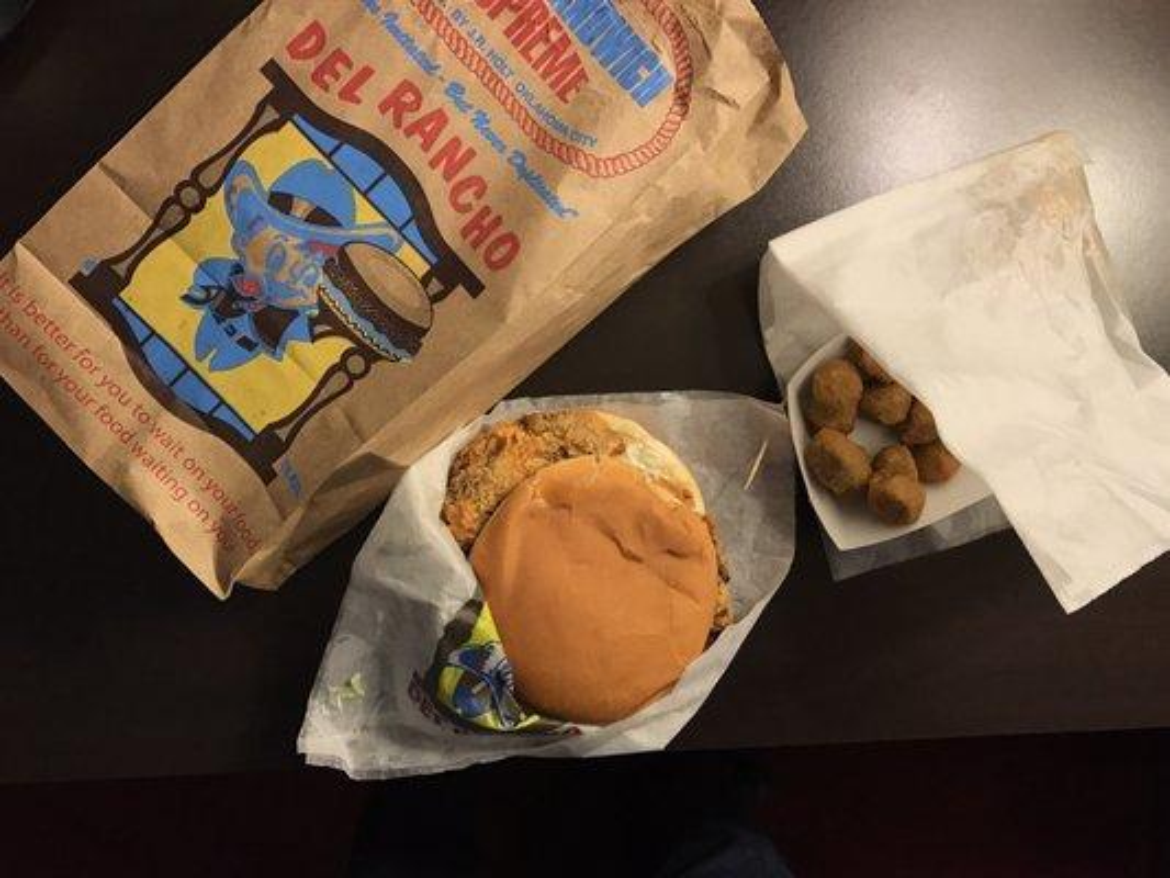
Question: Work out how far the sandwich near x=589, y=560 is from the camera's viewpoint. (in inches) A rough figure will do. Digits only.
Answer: 28

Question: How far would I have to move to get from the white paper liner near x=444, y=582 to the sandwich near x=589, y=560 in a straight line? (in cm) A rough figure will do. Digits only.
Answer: 6

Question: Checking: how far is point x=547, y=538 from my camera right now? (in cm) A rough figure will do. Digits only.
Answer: 71

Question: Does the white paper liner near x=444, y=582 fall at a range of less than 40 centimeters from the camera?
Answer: no

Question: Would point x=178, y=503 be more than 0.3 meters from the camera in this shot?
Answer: yes

